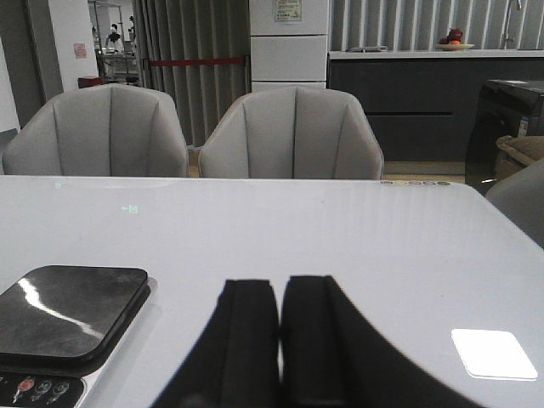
spatial distance the scale seen at column 69, row 310 to pixel column 488, row 282: 18.2 inches
pixel column 53, row 186 distance from lens: 34.2 inches
closer to camera (pixel column 19, row 154 vs the scale seen at column 69, row 310): the scale seen at column 69, row 310
which nearer pixel column 488, row 282 vs pixel column 433, row 394: pixel column 433, row 394
viewer distance to pixel column 267, row 149: 45.9 inches
